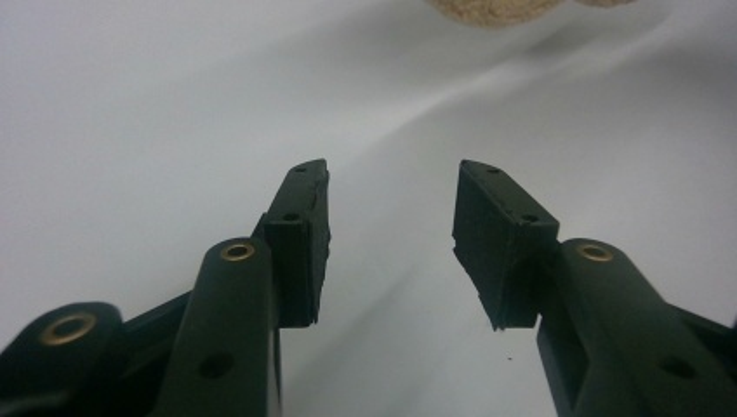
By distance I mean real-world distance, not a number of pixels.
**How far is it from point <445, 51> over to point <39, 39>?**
248 mm

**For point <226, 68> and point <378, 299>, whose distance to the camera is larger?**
point <226, 68>

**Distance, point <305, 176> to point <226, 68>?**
156 mm

